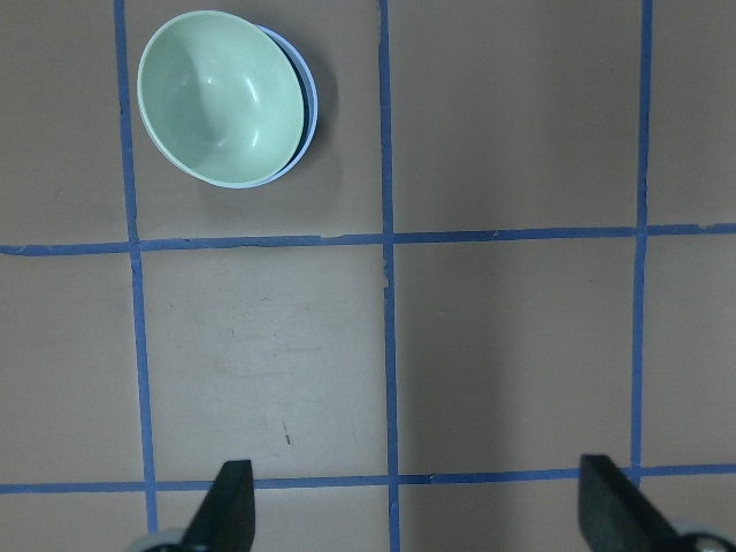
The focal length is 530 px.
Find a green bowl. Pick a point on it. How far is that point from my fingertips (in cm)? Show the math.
Where the fingertips would meet: pixel (412, 469), depth ≈ 16.0 cm
Green bowl: pixel (221, 102), depth ≈ 48.1 cm
Ahead = object depth − fingertip depth = 48.1 − 16.0 = 32.1 cm
Right of the fingertips ≈ -14.7 cm
Down from the fingertips ≈ -21.5 cm
Distance = √(ahead² + right² + down²) = √(32.1² + (-14.7)² + (-21.5)²) = 41.3 cm
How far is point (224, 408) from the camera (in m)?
0.523
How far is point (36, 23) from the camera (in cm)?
48.8
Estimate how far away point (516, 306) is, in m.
0.514
